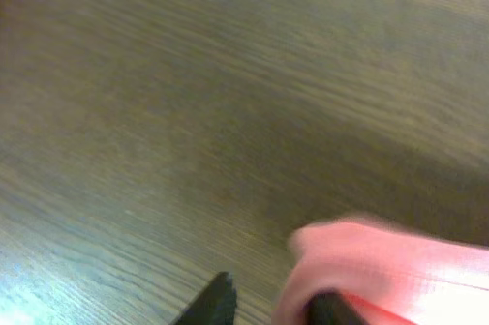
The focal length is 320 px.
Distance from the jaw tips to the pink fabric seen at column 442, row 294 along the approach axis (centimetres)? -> about 5cm
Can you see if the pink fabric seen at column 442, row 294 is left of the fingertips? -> no
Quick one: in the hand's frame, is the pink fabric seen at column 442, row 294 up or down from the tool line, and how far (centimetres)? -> down: 5cm
